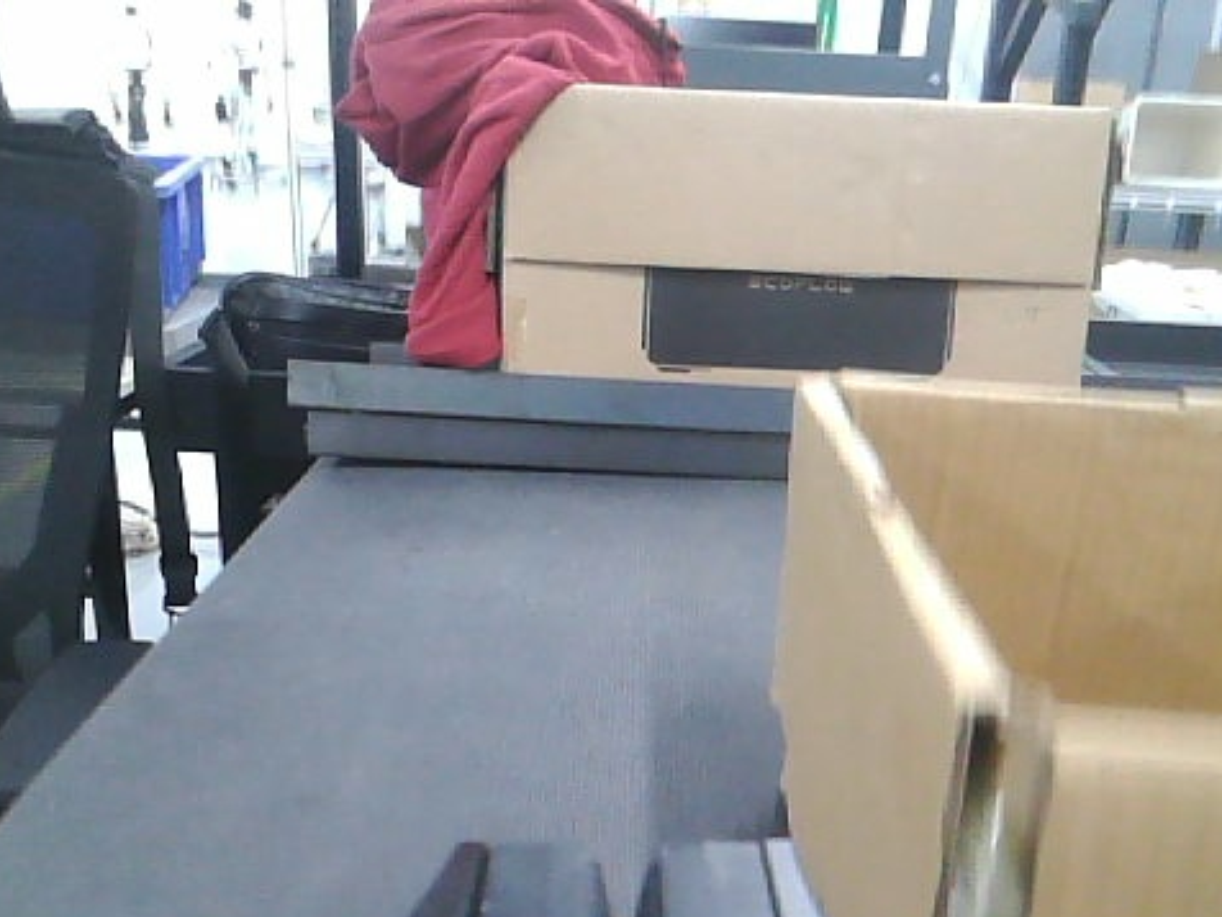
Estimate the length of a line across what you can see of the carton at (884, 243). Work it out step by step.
True span ≈ 44.8 cm
Opposite edges: (504, 227), (1097, 253)
Span in the image = √((1097 − 504)² + (253 − 227)²) = 594 px
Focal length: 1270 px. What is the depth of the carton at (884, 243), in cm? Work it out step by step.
Depth = focal length × true span ÷ span in the image = 1270 × 44.8 ÷ 594 = 95.8 cm
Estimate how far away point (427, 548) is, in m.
0.86
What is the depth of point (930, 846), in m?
0.26
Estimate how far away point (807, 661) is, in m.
0.46
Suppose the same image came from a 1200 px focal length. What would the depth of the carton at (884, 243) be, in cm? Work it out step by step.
Depth = focal length × true span ÷ span in the image = 1200 × 44.8 ÷ 594 = 90.5 cm
